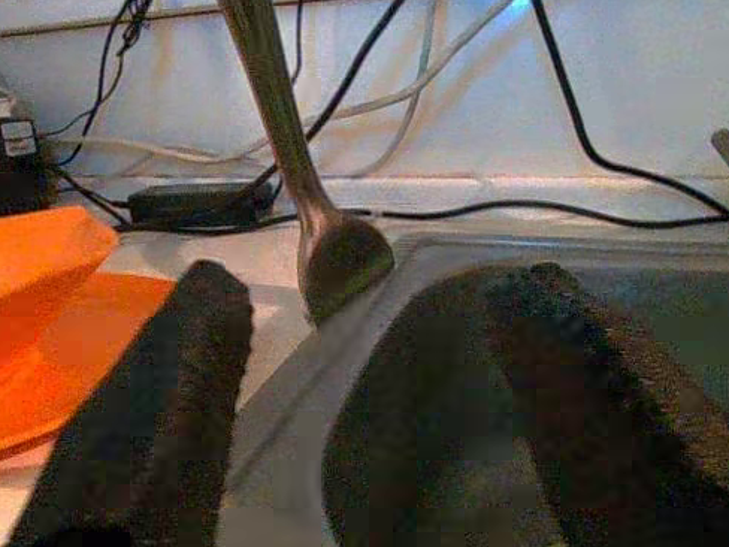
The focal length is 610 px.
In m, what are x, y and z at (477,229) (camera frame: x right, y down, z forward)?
(0.095, -0.038, 0.517)

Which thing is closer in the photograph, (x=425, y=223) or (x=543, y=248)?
(x=543, y=248)

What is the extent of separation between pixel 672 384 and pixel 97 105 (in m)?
0.67

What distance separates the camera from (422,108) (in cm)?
52.9

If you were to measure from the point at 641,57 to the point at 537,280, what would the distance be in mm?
450

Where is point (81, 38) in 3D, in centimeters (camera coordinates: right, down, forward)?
(-30.9, -25.6, 61.3)

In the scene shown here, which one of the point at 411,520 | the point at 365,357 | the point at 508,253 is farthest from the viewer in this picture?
the point at 508,253

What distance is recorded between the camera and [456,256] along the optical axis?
17.94 inches

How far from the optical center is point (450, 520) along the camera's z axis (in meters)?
0.41

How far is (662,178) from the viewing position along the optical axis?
46.7 cm

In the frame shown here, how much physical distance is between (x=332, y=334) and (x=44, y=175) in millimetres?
475

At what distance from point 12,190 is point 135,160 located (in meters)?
0.13

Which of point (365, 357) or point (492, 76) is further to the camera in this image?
point (492, 76)

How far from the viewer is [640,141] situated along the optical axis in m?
0.49

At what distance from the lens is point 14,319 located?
8.81 inches

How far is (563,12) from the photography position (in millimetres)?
471

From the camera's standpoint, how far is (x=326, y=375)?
0.28m

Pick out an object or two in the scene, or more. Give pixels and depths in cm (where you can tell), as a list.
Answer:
- orange plate (24,387): 26.1 cm
- thin metal utensil (269,96)
